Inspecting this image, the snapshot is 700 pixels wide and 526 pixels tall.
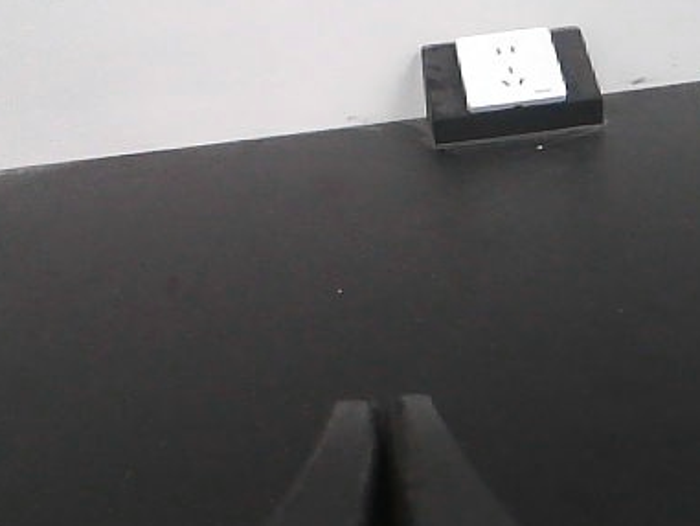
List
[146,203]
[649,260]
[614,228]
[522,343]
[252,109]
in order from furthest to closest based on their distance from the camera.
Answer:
1. [252,109]
2. [146,203]
3. [614,228]
4. [649,260]
5. [522,343]

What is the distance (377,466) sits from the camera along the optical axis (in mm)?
99

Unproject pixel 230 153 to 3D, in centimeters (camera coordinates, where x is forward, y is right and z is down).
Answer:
(82.8, -10.9, -10.0)

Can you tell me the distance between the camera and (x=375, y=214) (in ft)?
2.146

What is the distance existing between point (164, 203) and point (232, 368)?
28.1cm

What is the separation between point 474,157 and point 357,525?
66.4 centimetres

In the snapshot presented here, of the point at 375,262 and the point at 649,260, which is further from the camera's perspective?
the point at 375,262

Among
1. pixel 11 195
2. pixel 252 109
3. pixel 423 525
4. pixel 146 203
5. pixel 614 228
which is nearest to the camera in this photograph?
pixel 423 525

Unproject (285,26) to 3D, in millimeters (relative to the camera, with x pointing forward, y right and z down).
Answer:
(819, -58, -215)

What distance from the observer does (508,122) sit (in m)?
0.764

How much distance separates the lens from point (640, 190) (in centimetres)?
62.9

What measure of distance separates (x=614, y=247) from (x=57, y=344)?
337 millimetres

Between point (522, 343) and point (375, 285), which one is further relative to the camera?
point (375, 285)

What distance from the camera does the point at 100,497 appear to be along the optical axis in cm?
40.1

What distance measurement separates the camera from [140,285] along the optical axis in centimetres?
59.3

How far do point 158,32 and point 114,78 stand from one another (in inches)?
2.38

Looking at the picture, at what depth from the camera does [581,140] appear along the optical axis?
0.738 m

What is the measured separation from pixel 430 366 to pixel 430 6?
458 mm

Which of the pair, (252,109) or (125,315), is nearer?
(125,315)

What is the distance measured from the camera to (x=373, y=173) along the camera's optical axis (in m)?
0.728

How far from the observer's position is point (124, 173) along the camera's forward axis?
80.9 cm

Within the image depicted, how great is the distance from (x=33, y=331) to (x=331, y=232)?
0.203 meters

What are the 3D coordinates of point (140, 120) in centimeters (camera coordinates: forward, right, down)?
(85.4, -19.6, -13.4)
